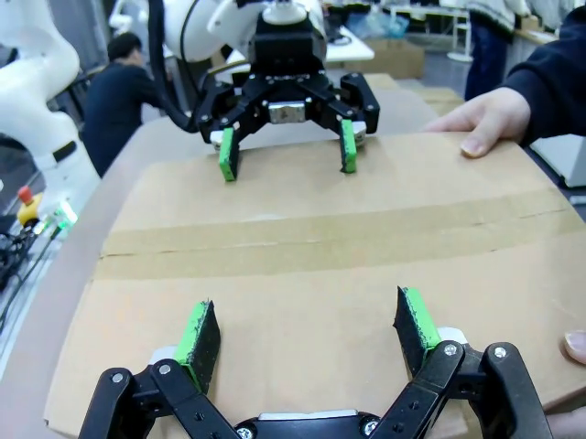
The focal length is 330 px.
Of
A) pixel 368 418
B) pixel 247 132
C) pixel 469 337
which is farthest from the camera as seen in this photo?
pixel 247 132

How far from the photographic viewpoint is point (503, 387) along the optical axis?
7.1 centimetres

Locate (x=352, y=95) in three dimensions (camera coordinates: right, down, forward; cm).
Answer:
(5.0, -11.4, 27.1)

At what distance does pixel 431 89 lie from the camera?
202.2cm

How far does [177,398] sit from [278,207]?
0.506 ft

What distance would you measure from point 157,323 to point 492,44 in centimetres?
224.8

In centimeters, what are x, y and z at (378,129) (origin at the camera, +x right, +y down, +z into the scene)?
(13.8, -16.0, 51.9)

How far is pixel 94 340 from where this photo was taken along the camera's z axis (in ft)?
0.46

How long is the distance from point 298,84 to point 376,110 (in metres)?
0.07

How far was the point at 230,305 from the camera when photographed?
16.5 cm

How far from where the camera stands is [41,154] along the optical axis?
0.50 meters

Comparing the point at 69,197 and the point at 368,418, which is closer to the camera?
the point at 368,418

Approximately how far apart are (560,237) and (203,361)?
0.22 meters

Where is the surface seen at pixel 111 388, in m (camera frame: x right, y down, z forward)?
(-0.058, 0.051, 0.086)

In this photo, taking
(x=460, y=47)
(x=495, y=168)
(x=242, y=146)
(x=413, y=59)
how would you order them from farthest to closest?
1. (x=460, y=47)
2. (x=413, y=59)
3. (x=242, y=146)
4. (x=495, y=168)

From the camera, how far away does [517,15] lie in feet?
4.66

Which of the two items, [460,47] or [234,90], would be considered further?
[460,47]

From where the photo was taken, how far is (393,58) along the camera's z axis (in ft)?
9.30

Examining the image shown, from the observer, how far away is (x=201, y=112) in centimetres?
25.6

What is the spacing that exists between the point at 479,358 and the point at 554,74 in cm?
32.0

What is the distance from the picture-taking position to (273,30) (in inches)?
9.57

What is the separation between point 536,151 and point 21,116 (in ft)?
8.23
